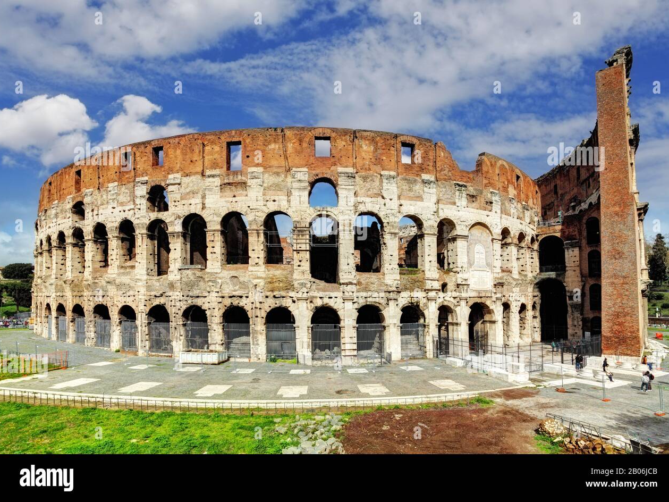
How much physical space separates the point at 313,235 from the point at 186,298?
914 centimetres

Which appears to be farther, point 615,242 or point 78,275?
point 78,275

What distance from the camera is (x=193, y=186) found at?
2382cm

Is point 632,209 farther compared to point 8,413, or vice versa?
point 632,209

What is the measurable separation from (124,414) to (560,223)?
108 ft

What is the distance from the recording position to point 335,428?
11438mm

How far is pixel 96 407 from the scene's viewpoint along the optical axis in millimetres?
13908

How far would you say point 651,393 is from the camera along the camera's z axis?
15.6 metres

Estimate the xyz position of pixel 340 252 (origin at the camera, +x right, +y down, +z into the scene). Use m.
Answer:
(0.39, 0.08, 22.50)

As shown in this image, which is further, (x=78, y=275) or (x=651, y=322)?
(x=651, y=322)

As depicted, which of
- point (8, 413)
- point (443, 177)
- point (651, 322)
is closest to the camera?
point (8, 413)

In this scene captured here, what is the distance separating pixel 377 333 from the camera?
23.4m

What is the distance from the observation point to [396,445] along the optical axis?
1041 cm

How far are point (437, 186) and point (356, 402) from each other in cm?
1588

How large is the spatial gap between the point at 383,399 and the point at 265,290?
10428 millimetres

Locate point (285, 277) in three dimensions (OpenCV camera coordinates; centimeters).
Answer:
(-294, 160, 2235)

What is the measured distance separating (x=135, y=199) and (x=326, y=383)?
1797cm

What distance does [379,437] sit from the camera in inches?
429

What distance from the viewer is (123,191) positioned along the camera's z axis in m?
25.8

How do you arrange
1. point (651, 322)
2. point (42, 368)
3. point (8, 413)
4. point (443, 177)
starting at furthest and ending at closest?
point (651, 322) → point (443, 177) → point (42, 368) → point (8, 413)

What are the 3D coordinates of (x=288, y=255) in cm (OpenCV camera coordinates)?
(-541, 53, 4444)

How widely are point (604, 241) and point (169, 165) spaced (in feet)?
91.1

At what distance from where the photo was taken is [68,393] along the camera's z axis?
15.3 m
